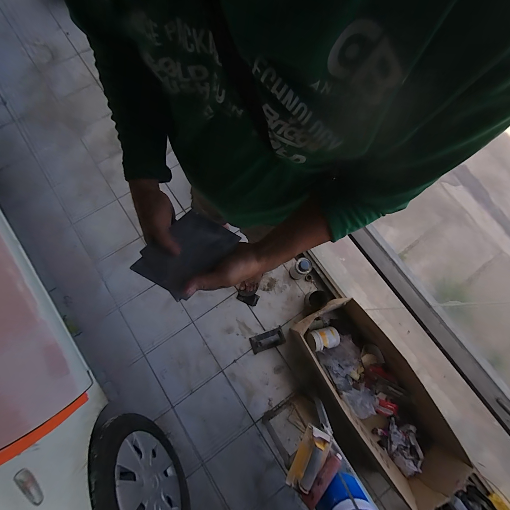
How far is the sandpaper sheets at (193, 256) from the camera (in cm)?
37.9
